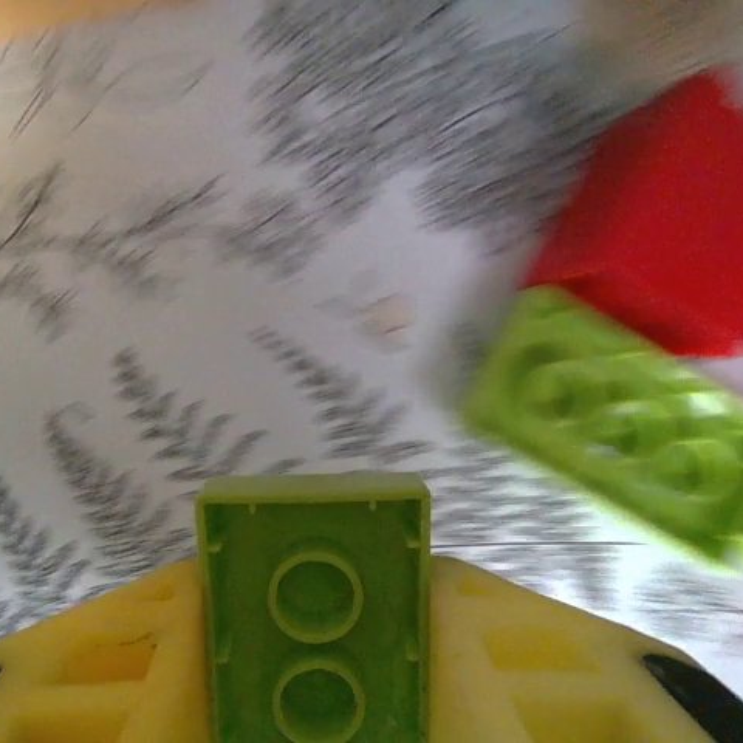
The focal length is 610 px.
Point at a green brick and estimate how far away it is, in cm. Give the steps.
Position in the image: (573, 387)
Edge pixels: (600, 495), (676, 360)
Size in pixels = √((676 − 600)² + (495 − 360)²) = 155 px
Physical size ≈ 3.0 cm
Depth = focal length × physical size ÷ size in pixels = 610 × 3.0 ÷ 155 = 11.8 cm
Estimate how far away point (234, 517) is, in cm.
8.2
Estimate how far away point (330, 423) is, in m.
0.13
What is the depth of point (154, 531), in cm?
12.7
